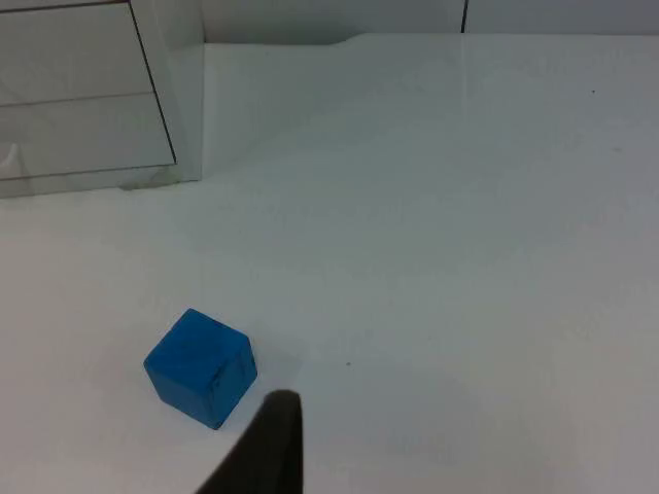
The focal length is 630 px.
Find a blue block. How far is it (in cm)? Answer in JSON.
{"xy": [202, 367], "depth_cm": 39.4}
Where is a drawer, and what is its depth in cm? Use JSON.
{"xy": [115, 133], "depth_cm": 52.7}
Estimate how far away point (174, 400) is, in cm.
41.8
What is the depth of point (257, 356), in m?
0.456
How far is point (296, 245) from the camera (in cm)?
52.4
